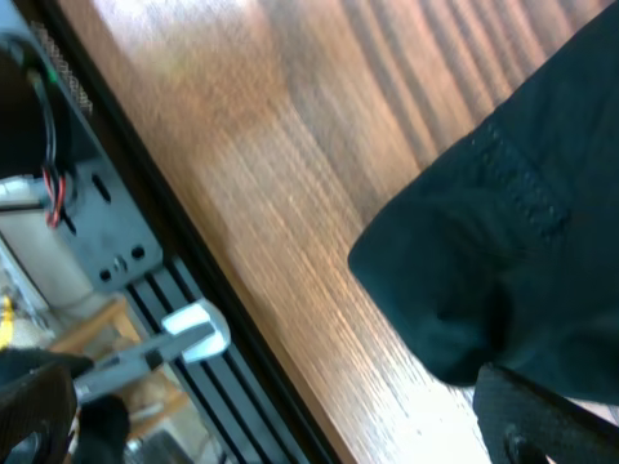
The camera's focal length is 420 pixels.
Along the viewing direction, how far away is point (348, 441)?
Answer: 22 centimeters
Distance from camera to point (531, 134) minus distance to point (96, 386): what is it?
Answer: -10 centimeters
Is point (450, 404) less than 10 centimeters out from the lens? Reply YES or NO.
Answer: NO
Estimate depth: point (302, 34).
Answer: 15 centimeters
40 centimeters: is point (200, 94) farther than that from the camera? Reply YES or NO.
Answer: NO
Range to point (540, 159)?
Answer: 13 centimeters
